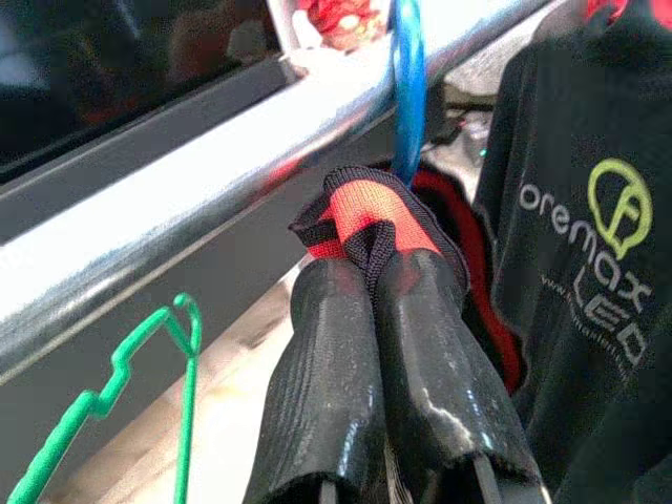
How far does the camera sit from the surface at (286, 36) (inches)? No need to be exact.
Approximately 45 in.
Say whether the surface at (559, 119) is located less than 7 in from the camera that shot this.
No
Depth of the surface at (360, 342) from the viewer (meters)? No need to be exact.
Estimated at 0.06 m.
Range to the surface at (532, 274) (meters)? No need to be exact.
Roughly 0.48 m.
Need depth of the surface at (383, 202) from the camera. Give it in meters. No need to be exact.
About 0.10 m from the camera.
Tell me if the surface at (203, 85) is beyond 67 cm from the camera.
Yes
